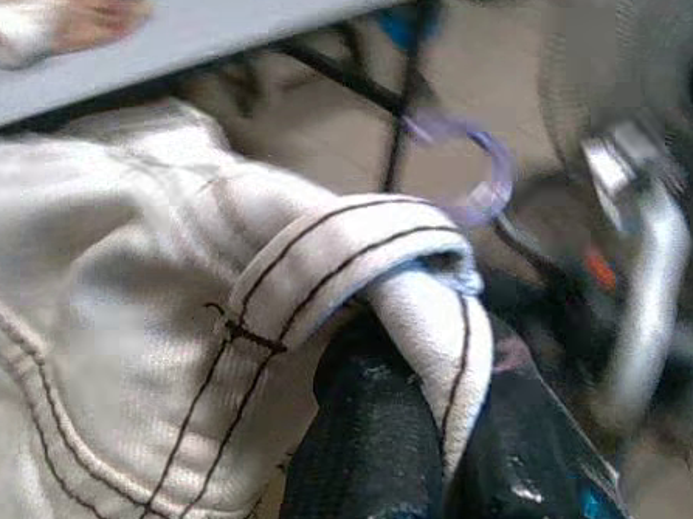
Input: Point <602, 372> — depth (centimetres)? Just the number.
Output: 22.9
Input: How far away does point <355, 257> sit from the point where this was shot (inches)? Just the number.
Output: 3.1
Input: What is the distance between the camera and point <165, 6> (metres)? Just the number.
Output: 0.607
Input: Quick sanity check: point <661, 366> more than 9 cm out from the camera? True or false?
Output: True
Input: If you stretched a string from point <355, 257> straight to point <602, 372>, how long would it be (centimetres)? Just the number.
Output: 18.3
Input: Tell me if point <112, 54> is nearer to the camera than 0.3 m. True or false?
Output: False
